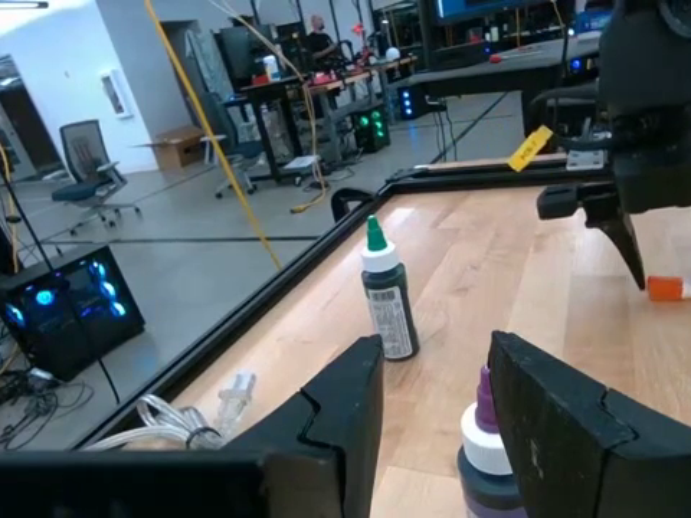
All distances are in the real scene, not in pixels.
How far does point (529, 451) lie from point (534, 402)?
0.011 m

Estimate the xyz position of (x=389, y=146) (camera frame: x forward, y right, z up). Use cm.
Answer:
(470.5, 45.5, 114.3)

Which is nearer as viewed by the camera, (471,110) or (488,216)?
(488,216)

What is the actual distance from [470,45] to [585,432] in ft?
4.260

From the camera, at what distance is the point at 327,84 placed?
3.978m

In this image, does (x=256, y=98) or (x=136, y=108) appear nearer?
(x=256, y=98)

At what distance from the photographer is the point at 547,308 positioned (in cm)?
39.9

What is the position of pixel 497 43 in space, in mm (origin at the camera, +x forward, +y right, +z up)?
(1177, 396, 559)

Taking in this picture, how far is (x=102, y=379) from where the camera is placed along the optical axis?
2128 mm

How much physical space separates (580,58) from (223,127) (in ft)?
14.855

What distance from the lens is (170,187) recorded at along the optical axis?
17.421 ft

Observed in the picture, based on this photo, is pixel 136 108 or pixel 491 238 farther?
pixel 136 108

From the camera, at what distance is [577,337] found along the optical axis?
35.3 centimetres

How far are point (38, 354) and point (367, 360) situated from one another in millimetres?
2526

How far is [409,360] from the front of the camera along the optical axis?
382 mm

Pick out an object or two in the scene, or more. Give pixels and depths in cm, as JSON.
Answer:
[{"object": "purple-capped bottle", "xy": [480, 438], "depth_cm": 20.6}, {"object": "green-capped bottle", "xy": [386, 294], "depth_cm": 35.7}]

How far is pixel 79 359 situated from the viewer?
223.4 cm

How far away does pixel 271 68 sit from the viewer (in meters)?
4.016
